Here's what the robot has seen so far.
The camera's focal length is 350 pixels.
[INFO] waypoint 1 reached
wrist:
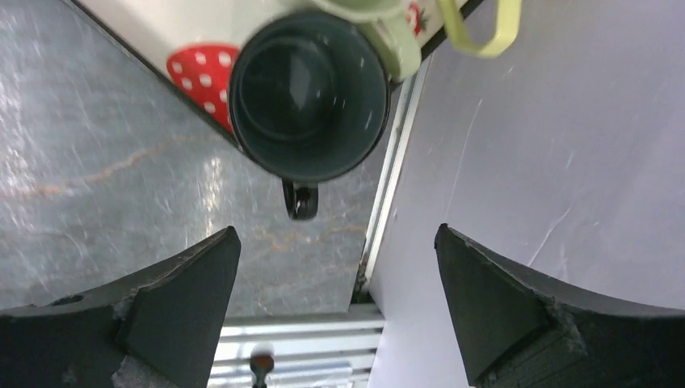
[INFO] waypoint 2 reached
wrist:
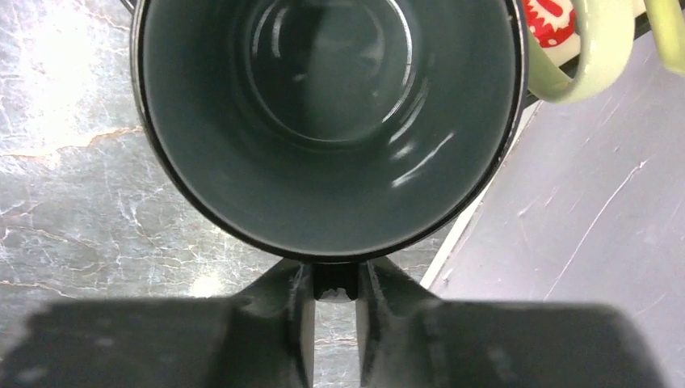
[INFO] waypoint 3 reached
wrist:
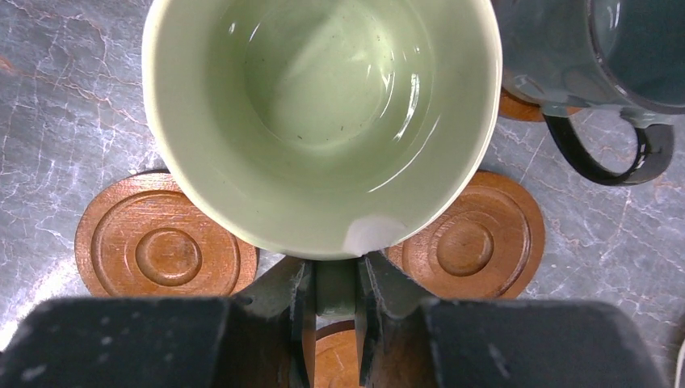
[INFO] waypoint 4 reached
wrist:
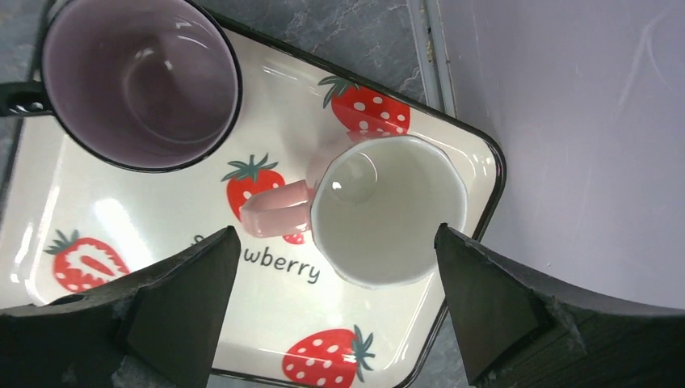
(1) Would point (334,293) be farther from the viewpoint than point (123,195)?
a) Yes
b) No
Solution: a
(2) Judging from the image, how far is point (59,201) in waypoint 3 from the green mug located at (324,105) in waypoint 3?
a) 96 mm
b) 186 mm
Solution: b
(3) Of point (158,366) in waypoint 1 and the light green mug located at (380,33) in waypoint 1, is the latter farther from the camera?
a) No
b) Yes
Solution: b
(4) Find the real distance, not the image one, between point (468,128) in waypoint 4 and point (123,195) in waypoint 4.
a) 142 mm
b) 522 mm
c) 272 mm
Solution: c
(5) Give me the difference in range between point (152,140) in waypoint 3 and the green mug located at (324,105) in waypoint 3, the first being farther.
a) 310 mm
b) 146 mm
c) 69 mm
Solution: c
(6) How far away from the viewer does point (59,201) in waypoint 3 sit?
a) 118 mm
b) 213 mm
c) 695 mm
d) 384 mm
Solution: b
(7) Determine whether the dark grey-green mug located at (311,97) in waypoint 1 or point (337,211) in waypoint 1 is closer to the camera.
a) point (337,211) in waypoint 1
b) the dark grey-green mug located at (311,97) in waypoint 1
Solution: b
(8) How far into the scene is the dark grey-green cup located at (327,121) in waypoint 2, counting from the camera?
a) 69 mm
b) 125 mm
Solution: b
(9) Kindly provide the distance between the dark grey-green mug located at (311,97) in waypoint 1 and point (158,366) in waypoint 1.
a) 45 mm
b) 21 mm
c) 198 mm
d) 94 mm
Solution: c
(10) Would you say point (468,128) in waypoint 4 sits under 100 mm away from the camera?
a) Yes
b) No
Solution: b
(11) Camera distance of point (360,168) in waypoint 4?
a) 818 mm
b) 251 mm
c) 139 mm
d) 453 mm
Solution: b
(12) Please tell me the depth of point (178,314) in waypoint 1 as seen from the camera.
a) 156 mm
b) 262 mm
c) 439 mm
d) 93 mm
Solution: d
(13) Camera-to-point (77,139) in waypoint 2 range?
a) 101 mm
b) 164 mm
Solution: b
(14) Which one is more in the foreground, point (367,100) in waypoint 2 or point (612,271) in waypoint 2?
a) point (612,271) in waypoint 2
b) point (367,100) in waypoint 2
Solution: b
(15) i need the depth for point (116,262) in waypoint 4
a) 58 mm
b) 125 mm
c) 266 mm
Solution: c
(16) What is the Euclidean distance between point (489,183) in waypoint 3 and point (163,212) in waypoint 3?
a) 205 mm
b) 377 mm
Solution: a
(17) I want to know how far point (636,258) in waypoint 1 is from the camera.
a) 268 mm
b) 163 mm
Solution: b
